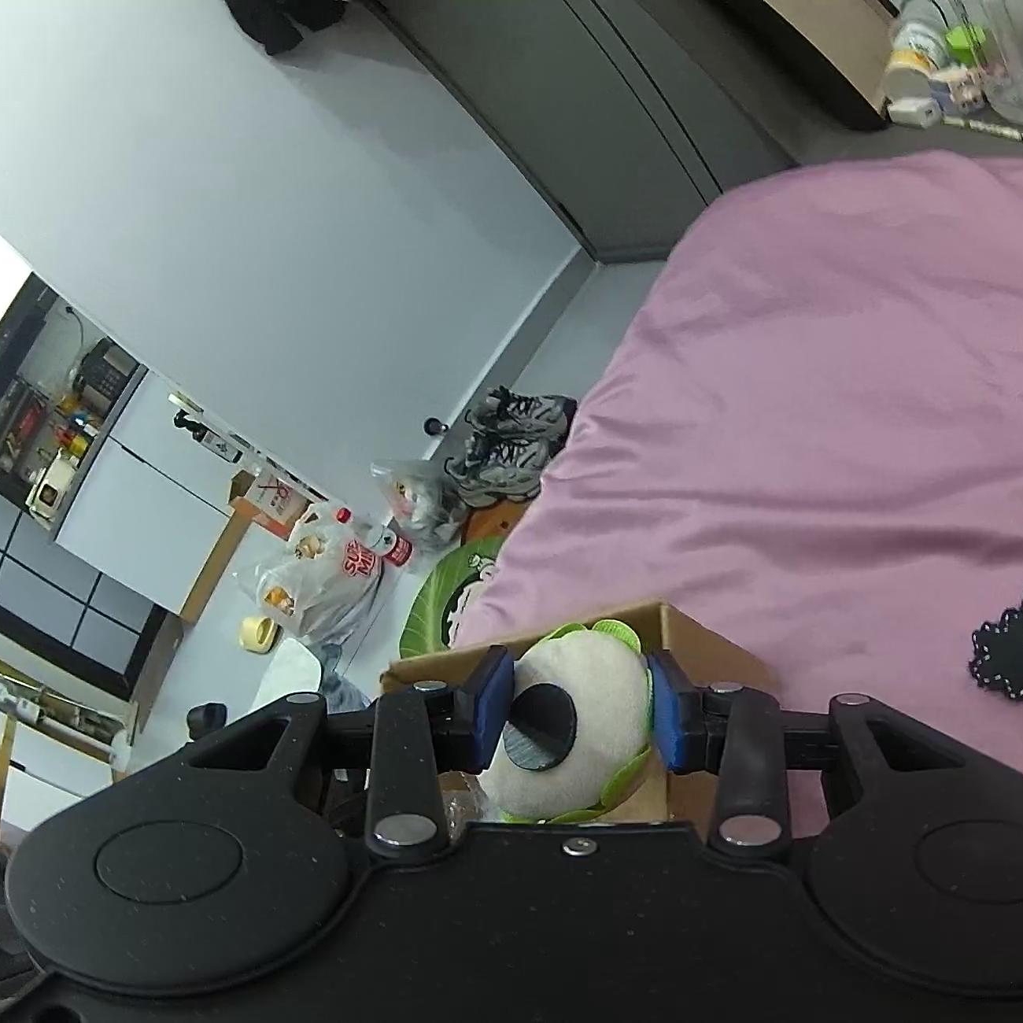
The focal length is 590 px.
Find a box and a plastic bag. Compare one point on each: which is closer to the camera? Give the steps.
Box: pixel (709, 659), depth: about 18.7 cm
Plastic bag: pixel (429, 513), depth: about 117.2 cm
Depths: 18.7 < 117.2
Closer to the camera: box
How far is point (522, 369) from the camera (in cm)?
143.1
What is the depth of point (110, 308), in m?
0.81
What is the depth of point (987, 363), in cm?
23.8
